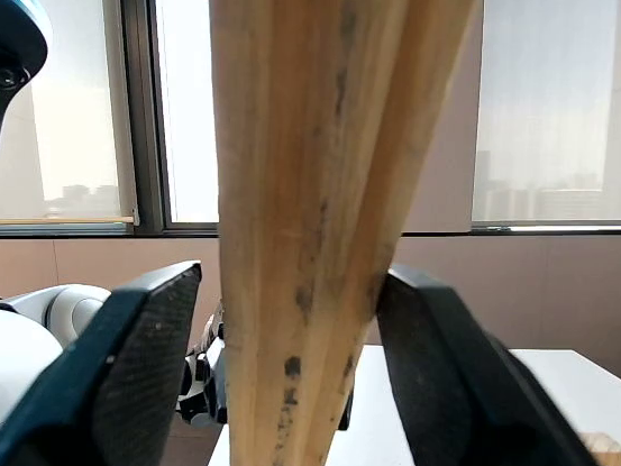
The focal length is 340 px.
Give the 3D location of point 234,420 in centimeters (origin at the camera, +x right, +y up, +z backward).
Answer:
(-2.6, -6.3, -11.1)

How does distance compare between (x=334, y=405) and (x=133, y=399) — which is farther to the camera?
(x=334, y=405)

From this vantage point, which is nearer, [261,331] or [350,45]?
[350,45]

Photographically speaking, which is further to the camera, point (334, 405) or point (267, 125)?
point (334, 405)

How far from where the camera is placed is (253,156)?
0.237 feet

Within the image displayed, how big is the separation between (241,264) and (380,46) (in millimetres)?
54

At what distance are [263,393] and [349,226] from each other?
0.061m

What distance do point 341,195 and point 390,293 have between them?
1.17 inches

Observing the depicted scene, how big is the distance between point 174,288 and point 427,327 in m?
0.059

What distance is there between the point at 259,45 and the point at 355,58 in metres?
0.018

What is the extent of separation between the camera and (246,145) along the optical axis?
7.2cm

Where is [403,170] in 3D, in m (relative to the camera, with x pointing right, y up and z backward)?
(0.020, 0.013, -0.075)

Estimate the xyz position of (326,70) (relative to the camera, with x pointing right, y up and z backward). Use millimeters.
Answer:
(3, 30, -65)

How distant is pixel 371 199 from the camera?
7.6cm

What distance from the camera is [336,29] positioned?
0.063 meters

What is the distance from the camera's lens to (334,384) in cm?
10.2

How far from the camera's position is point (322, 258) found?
80mm

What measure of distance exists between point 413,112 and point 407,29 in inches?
0.57

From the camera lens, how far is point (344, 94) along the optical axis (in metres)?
0.067

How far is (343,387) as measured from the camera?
10.4 centimetres

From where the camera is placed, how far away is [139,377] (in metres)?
0.064
